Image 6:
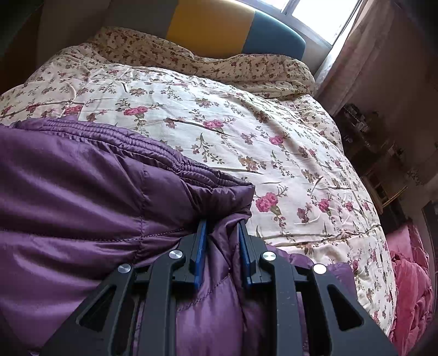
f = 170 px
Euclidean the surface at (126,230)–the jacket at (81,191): 3.3 centimetres
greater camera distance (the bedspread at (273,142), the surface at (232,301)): The bedspread at (273,142)
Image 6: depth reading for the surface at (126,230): 8.0 centimetres
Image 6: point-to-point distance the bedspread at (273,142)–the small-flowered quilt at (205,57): 68.1 centimetres
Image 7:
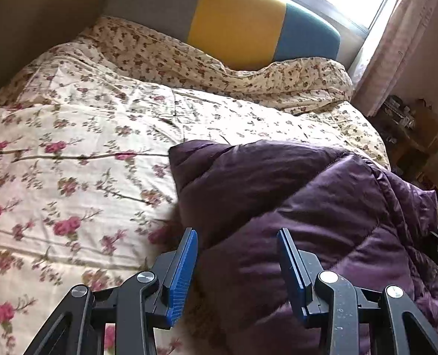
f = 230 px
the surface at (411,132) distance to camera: 130.8 centimetres
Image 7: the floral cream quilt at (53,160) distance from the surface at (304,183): 28.8 centimetres
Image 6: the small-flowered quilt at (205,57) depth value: 63.6 centimetres
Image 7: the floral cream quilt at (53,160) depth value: 23.5 centimetres
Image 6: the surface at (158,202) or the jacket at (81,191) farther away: The surface at (158,202)
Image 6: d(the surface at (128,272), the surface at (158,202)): 4.5 centimetres
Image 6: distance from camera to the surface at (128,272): 6.0 centimetres
